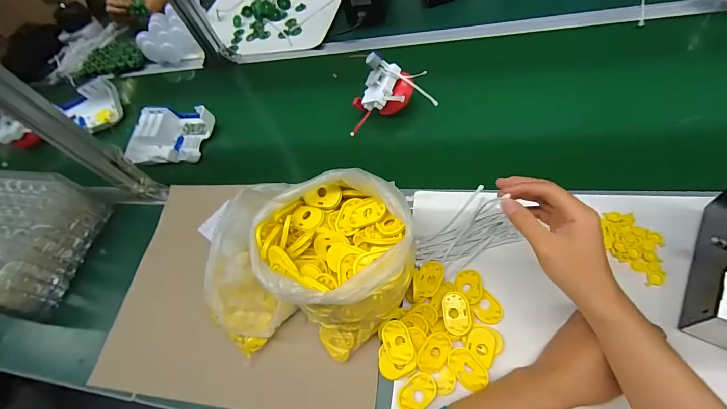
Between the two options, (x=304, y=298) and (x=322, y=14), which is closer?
(x=304, y=298)

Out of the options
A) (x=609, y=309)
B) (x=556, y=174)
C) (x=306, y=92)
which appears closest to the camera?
(x=609, y=309)

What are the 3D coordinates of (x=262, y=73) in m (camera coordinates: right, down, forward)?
(-0.305, -0.396, 1.036)

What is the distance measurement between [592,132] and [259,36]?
969 millimetres

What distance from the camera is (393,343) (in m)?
0.463

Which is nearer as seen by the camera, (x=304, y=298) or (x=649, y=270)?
(x=304, y=298)

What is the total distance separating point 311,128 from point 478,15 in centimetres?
63.6

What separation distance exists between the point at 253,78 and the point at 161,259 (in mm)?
600

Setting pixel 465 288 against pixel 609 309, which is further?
pixel 465 288

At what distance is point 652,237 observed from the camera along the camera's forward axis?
18.45 inches

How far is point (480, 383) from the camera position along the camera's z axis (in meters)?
0.432

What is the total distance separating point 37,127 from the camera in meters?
0.560

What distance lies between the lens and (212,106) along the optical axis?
3.789 ft

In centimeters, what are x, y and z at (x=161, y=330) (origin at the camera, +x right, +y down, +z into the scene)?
(-42.3, 26.3, 71.9)

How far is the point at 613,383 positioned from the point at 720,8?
31.53 inches

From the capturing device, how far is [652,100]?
0.835 metres

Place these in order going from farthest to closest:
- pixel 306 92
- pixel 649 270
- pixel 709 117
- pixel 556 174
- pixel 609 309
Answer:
pixel 306 92
pixel 556 174
pixel 709 117
pixel 649 270
pixel 609 309

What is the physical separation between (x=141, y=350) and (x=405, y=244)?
62.1 cm

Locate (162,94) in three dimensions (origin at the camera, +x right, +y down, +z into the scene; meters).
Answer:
(-0.670, -0.366, 1.144)

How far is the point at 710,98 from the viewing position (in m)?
0.758

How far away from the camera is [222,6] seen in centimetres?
109.9

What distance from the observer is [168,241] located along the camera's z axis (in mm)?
724

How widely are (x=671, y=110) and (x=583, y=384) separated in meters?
0.792
